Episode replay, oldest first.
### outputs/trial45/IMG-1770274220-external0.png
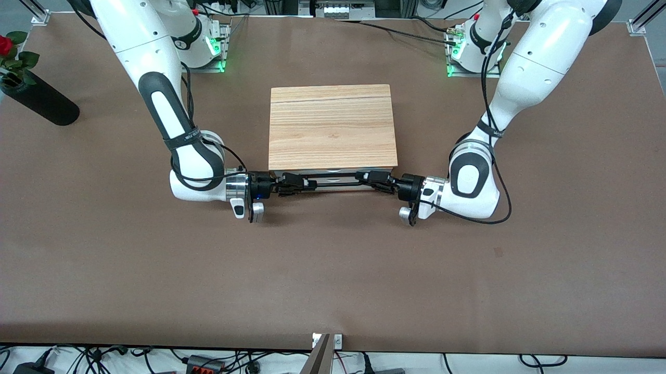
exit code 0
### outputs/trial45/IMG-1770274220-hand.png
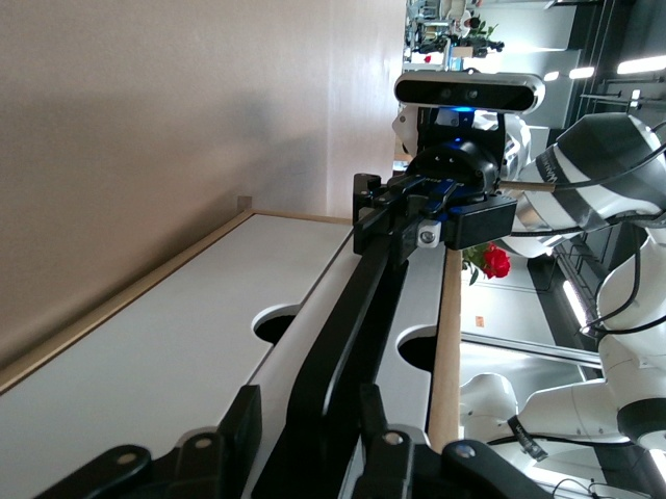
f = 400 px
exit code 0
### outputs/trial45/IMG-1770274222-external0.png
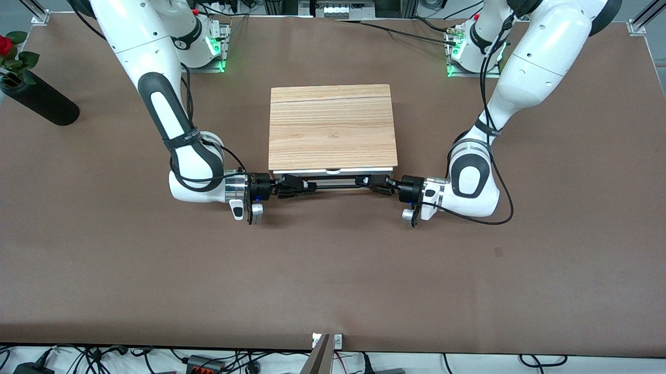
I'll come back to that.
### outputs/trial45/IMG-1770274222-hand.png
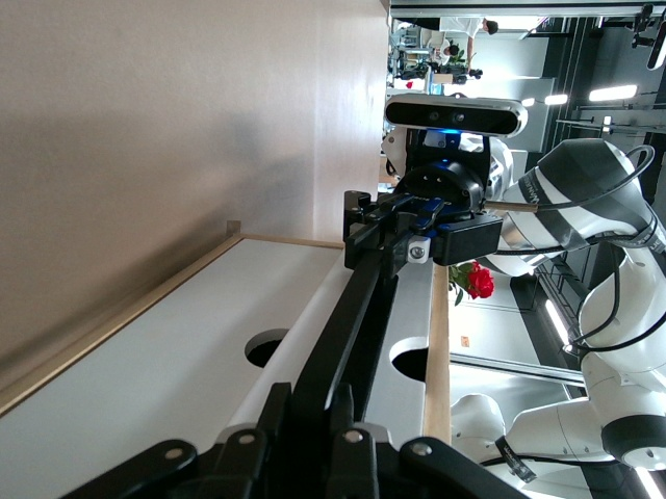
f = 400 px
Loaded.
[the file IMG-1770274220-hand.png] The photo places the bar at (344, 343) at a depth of 6.6 in.
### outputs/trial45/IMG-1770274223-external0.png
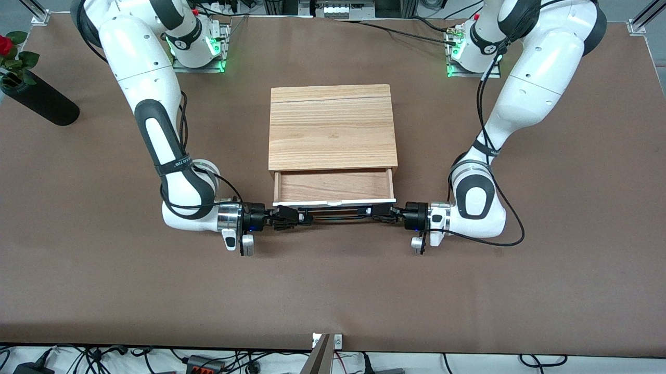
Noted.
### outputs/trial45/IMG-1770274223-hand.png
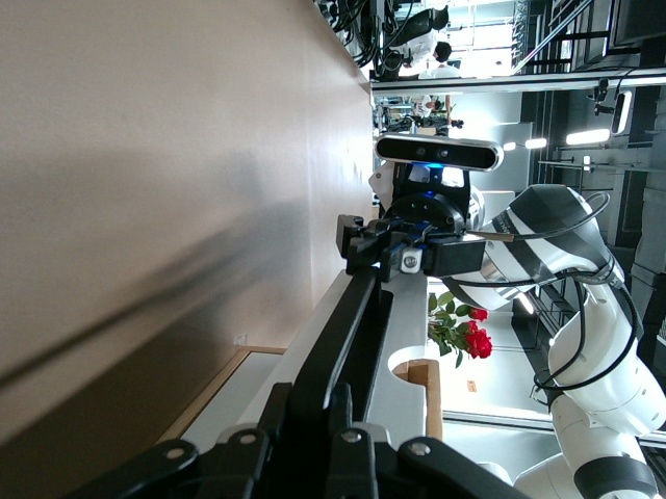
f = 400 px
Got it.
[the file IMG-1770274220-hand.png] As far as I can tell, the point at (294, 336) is 8.7 in from the camera.
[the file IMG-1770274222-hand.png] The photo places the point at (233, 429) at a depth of 5.3 in.
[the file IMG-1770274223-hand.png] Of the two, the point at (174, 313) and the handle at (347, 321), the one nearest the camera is the handle at (347, 321).
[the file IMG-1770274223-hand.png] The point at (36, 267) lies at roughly 7.8 in from the camera.
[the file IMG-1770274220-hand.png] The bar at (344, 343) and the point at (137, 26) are 8.6 in apart.
